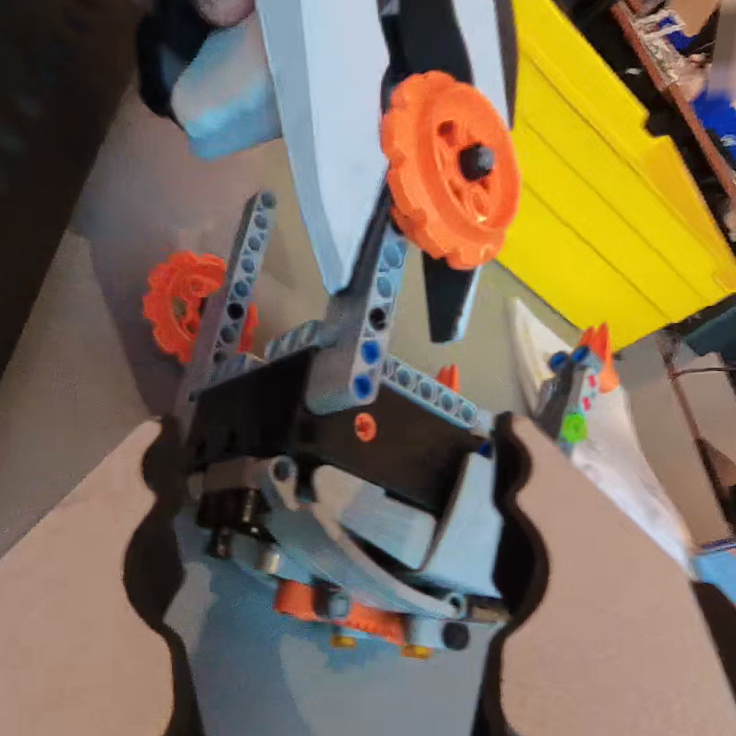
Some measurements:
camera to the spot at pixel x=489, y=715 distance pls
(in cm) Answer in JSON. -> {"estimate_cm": 7.0}
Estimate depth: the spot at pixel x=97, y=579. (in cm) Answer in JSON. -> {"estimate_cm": 8.7}
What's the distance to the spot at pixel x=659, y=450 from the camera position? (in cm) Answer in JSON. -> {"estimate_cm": 53.2}
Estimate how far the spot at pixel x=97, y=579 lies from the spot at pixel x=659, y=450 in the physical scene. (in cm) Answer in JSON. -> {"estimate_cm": 51.1}
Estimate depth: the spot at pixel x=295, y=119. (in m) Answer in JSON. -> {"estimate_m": 0.151}
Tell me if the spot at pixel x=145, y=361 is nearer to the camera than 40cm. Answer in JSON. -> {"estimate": true}
